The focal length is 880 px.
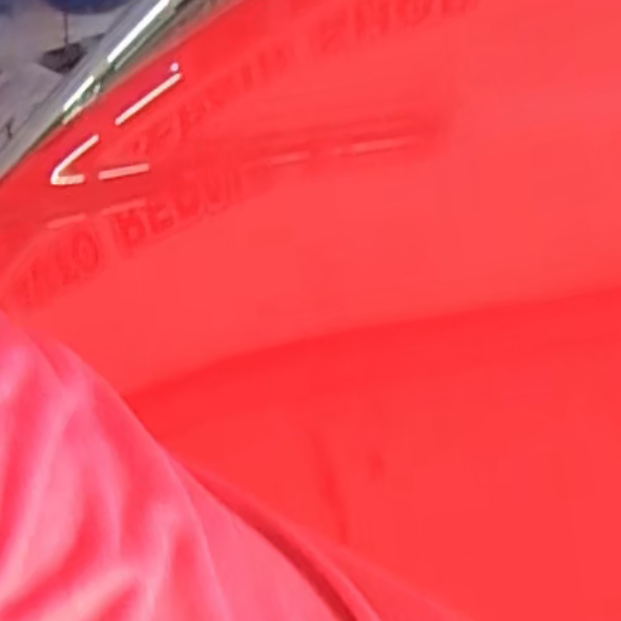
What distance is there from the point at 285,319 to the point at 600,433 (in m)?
0.610

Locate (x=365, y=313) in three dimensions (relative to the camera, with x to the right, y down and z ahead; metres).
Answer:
(0.096, 0.013, 1.687)

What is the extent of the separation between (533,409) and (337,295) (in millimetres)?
416

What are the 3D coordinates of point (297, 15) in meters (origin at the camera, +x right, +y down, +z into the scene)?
(-0.017, -0.252, 0.825)

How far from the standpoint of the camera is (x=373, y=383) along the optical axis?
1.686m

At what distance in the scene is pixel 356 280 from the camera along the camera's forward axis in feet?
5.548

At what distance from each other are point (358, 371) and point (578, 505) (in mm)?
461

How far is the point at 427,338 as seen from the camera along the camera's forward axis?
1676mm

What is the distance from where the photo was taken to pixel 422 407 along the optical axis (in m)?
1.683

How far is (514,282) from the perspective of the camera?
1685mm

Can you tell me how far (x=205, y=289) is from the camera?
163.0 cm

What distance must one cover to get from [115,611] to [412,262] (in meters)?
1.531

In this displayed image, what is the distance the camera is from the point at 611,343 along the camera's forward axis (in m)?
1.708

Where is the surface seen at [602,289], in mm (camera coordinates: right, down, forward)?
(515, -25, 1710)

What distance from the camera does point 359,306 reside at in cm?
169.0

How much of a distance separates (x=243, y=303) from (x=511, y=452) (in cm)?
56.5

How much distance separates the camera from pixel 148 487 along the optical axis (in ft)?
0.659
